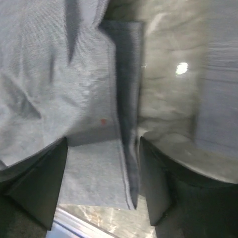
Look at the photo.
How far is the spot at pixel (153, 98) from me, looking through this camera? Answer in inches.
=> That's 5 inches.
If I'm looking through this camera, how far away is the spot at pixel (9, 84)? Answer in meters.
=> Around 0.15 meters.
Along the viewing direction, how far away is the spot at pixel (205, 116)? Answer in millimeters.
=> I'd estimate 113 millimeters.
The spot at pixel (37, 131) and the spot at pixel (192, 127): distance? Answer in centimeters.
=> Best guess: 12 centimeters.
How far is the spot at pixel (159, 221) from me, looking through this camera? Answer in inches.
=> About 3 inches.
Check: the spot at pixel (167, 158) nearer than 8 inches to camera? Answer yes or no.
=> yes
